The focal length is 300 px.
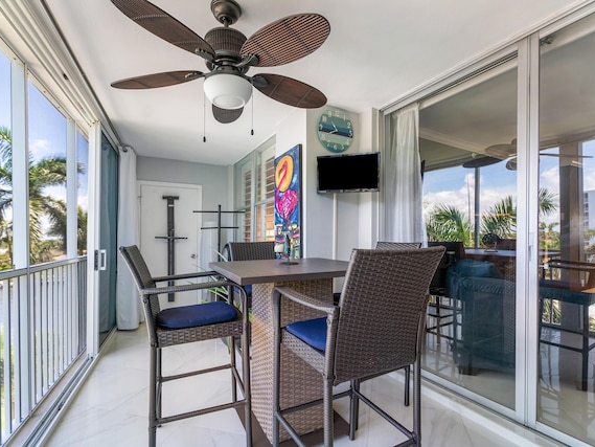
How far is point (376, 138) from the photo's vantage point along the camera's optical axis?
9.65 ft

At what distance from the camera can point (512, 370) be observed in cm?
189

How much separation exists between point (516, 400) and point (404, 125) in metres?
2.27

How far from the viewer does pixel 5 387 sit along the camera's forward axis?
5.61 ft

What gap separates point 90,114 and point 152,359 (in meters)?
2.41

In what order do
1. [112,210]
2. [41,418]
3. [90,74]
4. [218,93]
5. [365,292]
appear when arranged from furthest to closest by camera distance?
[112,210], [90,74], [41,418], [218,93], [365,292]

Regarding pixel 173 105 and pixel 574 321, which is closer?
pixel 574 321

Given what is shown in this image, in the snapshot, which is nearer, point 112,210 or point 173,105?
point 173,105

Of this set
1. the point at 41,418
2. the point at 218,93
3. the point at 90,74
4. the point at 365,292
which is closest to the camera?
the point at 365,292

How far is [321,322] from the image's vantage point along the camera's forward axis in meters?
1.40

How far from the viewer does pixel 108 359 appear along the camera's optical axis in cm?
293

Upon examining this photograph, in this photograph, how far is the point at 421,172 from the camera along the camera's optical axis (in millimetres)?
2614

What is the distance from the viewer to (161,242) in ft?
16.1

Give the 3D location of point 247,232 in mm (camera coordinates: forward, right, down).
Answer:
(4841, -808, 153)

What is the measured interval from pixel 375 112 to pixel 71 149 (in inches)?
112

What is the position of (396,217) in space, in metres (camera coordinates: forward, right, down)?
(2.81, 0.96, -0.06)

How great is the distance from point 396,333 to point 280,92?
1475 millimetres

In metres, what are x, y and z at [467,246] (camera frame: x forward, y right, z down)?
(2.24, 1.31, 0.18)

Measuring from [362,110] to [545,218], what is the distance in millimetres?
1885

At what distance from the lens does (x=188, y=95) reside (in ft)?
8.91

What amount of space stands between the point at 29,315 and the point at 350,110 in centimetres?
301

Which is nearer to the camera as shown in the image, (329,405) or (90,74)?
(329,405)

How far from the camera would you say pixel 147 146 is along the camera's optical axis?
4.26 meters
